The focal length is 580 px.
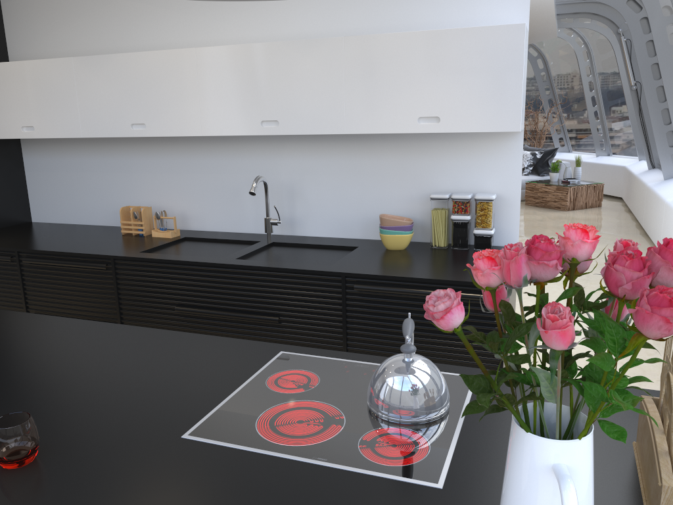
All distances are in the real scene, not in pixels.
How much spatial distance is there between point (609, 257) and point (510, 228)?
105 inches

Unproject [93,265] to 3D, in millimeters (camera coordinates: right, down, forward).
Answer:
(-1444, 80, 3464)

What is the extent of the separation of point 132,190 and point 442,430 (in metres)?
3.45

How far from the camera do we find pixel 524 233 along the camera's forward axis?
317 inches

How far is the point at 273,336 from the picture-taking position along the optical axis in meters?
3.16

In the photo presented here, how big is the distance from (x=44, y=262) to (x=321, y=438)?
284 centimetres

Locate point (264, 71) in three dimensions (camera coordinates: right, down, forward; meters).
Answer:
(-0.41, -1.04, 3.33)

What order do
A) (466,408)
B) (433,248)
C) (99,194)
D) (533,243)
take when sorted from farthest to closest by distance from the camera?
(99,194) → (433,248) → (466,408) → (533,243)

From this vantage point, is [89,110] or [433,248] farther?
[89,110]

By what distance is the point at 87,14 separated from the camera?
13.3 feet

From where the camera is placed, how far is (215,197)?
13.2 ft

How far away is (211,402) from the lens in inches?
63.1

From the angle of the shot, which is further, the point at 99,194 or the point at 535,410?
the point at 99,194

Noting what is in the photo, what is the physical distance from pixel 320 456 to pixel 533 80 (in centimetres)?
1311

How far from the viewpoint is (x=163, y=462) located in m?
1.32

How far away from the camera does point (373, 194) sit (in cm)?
363

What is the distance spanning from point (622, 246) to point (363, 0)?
2963 mm

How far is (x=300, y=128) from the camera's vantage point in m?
3.34

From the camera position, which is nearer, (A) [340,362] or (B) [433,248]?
(A) [340,362]

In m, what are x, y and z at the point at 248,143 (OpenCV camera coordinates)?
(-0.58, -0.72, 3.85)

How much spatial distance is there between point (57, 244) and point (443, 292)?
11.6 ft

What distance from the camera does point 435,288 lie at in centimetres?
278

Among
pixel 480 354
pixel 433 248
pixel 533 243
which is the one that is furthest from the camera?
pixel 433 248
